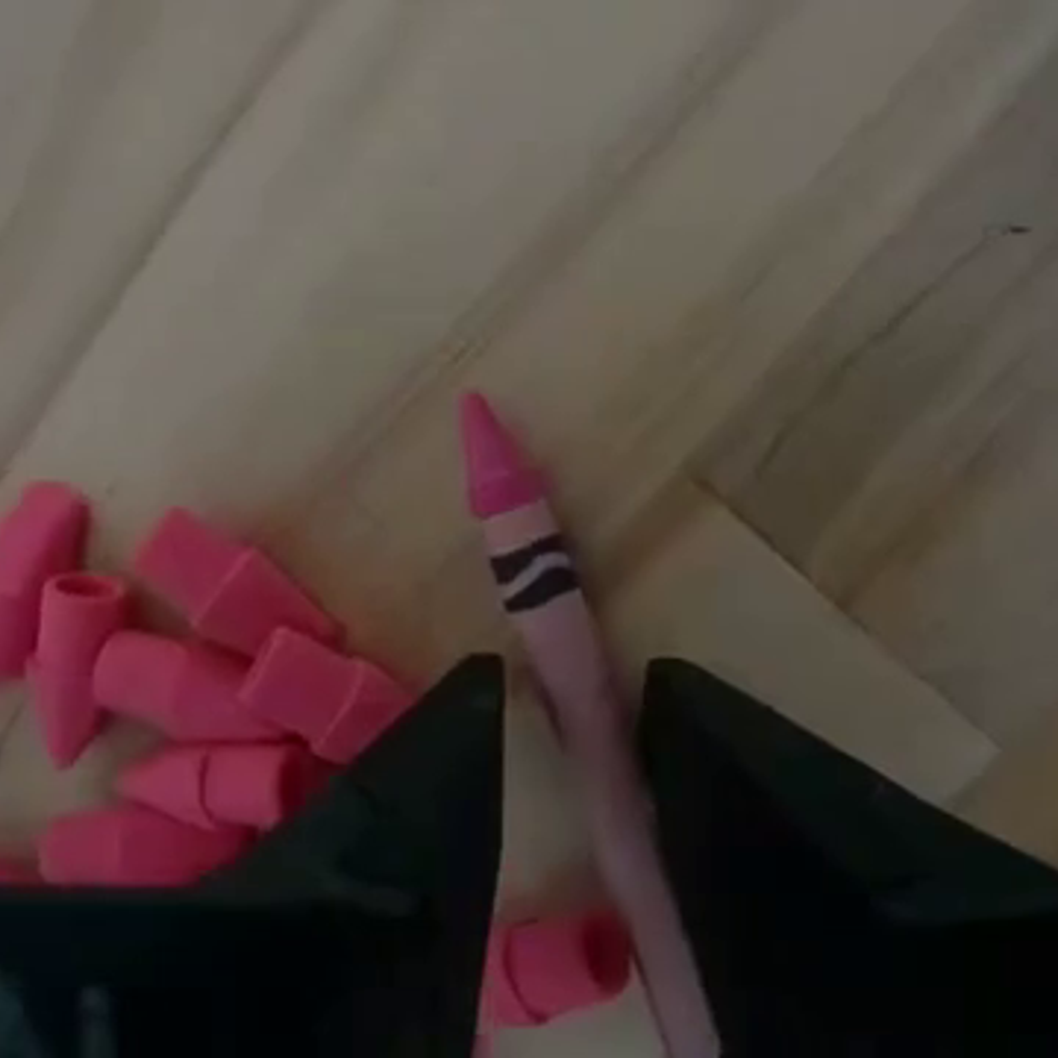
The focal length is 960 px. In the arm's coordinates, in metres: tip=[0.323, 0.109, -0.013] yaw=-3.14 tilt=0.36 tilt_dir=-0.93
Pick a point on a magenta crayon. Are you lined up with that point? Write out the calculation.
Magenta crayon: pixel (539, 589)
Spot straight below the gripper: (587, 703)
Gap right in the image ≈ -0.004 m
Gap up in the image ≈ 0.014 m
Image right, in the arm's axes = (cos(yaw), sin(yaw)) = (cos(-3.14), sin(-3.14)) = (-1.000, -0.002)
Image up, in the arm's axes = (-sin(yaw), cos(yaw)) = (0.002, -1.000)
Move = gap right × image right + gap up × image up = -0.004 × (-1.000, -0.002) + 0.014 × (0.002, -1.000) = (0.004, -0.014) m
Goal = tip + move = (0.323, 0.109) + (0.004, -0.014) = (0.327, 0.095) m
Length of the move = √(0.004² + (-0.014)²) = 0.015 m
Lined up (within 0.02 m)? 0.015 < 0.02, so yes
